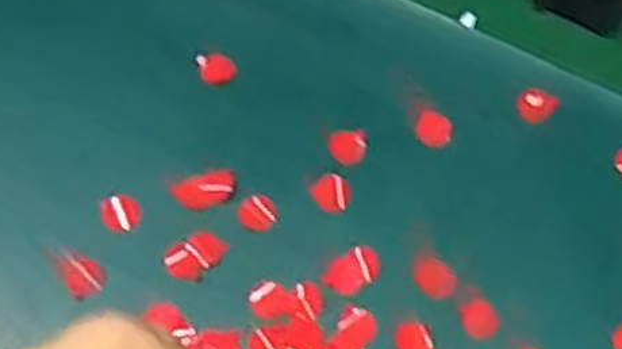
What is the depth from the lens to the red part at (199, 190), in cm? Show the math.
Opposite edges: (174, 198), (235, 179)
Real span across the view: about 2.9 cm
Span in the image = sqrt((235 - 174)^2 + (198 - 179)^2) = 64 px
Focal length: about 930 px
Distance = focal length * real span / span in the image = 930 * 2.9 / 64 = 42.1 cm
